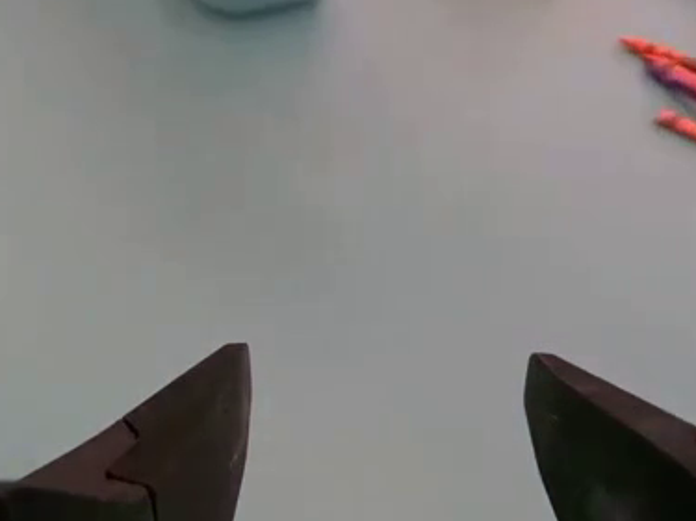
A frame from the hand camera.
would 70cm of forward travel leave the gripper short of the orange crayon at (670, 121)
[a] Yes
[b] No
[b]
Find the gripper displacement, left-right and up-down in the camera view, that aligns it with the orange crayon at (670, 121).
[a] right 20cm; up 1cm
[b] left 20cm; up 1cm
[a]
